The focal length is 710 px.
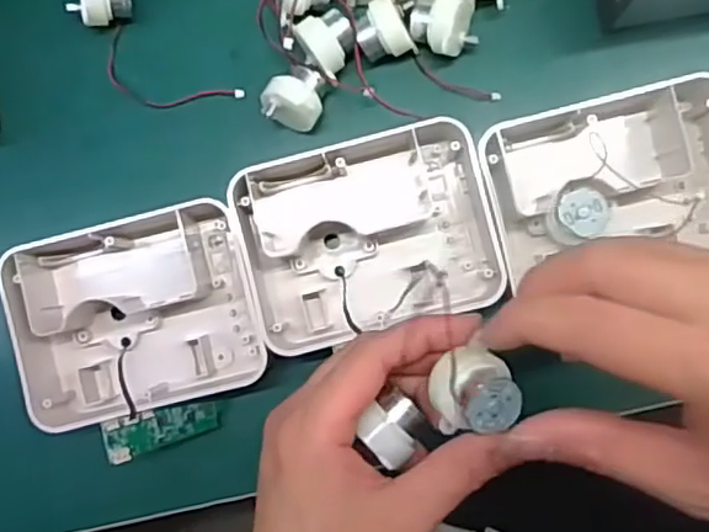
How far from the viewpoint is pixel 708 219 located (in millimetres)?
386

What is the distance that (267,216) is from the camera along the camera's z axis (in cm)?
40.2

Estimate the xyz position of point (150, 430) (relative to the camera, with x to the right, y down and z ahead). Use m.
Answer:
(-0.107, 0.087, 0.377)

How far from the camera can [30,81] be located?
16.35 inches

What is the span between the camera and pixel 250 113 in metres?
0.410

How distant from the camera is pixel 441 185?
15.63 inches

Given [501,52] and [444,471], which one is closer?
[444,471]

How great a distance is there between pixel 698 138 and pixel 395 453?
9.55 inches

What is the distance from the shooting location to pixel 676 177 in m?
0.385

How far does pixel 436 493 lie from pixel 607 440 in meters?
0.072

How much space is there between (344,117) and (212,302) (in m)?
0.128

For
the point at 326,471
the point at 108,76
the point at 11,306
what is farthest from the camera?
the point at 108,76

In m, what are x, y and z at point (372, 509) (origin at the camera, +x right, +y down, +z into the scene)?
(0.007, 0.093, 0.273)

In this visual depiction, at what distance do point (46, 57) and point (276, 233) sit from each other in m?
0.169

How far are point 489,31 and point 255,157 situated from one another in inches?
5.91

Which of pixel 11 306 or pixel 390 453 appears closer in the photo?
pixel 390 453

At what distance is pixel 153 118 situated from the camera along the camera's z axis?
414 mm

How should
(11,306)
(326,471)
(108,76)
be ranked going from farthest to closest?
(108,76), (11,306), (326,471)

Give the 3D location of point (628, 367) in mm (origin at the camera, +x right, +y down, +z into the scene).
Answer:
(84, 31, 218)

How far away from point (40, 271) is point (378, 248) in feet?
0.608

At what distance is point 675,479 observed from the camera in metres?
0.225

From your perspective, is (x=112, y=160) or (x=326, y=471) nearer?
(x=326, y=471)

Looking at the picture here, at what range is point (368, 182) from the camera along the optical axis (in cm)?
41.2
